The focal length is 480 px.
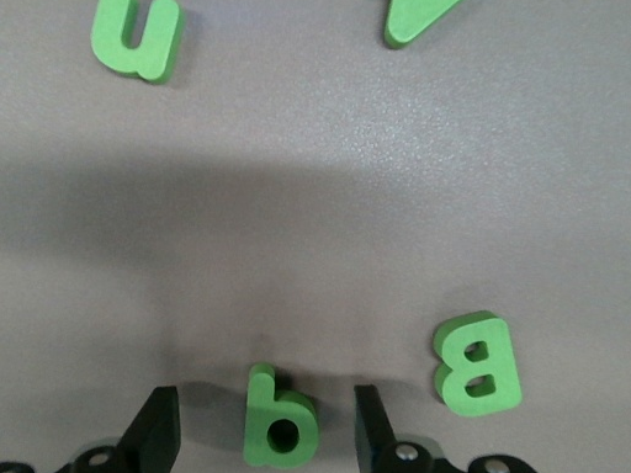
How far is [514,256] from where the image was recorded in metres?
0.155

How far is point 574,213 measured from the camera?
154mm

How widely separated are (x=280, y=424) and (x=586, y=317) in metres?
0.107

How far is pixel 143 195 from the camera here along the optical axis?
147 mm

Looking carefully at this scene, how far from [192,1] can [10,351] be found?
4.97 inches

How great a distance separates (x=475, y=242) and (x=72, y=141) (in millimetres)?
130

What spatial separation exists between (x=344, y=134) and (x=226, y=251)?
0.052 metres

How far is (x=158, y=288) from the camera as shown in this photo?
151 mm

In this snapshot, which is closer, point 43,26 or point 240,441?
point 43,26

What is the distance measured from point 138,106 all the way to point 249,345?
0.083 meters

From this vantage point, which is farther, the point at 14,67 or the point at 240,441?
the point at 240,441

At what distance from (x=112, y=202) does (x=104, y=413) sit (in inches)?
2.79

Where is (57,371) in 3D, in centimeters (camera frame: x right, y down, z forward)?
(-8.5, 4.5, 15.4)

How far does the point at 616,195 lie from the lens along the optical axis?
15.3cm

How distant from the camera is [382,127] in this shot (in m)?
0.148

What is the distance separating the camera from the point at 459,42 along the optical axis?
14.5 centimetres

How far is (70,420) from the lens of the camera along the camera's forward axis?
15.6cm

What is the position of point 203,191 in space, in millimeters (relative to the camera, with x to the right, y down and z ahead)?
(-35, -14, 148)

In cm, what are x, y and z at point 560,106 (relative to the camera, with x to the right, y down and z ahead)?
(7.5, -4.0, 14.9)

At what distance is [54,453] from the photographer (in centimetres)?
15.8
